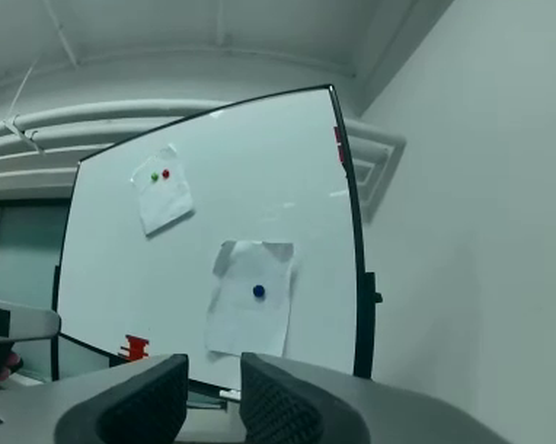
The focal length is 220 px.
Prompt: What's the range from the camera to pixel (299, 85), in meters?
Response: 1.97 meters

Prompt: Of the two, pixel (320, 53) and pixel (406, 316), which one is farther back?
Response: pixel (320, 53)

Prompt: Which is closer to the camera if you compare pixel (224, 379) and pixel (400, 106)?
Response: pixel (224, 379)

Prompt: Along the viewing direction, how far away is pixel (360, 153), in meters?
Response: 1.58 meters

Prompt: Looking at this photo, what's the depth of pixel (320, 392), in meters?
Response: 0.06 meters

